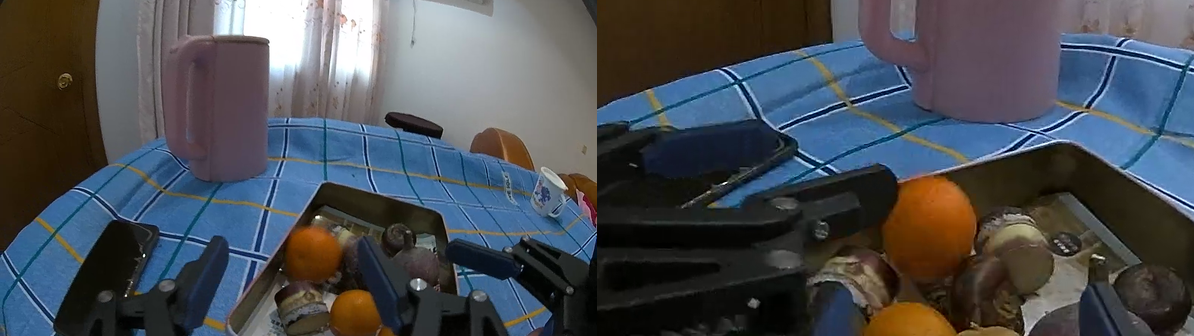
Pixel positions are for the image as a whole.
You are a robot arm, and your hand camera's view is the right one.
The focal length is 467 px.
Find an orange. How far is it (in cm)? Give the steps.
Location: (930, 226)
Edges: (910, 279), (950, 181)
Size in the image = √((950 − 910)² + (279 − 181)²) = 106 px
Actual size ≈ 4.6 cm
Distance from the camera = focal length × actual size ÷ size in the image = 467 × 4.6 ÷ 106 = 20.3 cm
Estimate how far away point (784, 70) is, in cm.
41.3
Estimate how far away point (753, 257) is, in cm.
8.3
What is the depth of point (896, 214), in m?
0.195
